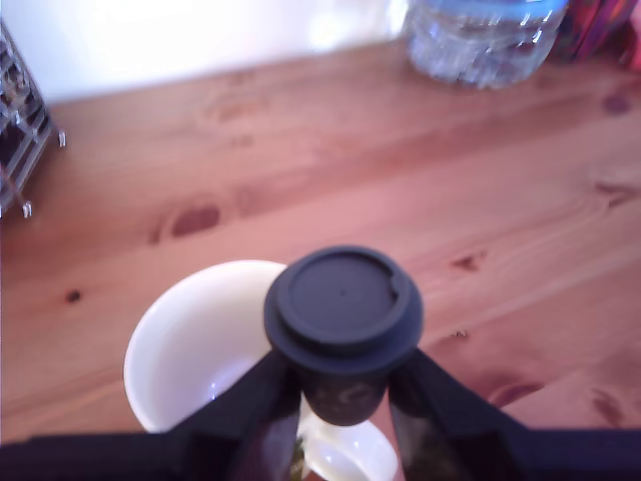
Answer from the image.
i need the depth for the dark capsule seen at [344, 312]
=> 91 mm.
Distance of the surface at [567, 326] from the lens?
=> 269 mm.
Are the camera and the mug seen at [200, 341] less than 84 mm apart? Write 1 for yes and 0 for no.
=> 0
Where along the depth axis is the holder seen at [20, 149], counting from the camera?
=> 333 mm.
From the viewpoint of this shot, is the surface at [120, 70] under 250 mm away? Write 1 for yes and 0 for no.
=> 0
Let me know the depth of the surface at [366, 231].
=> 322 mm.
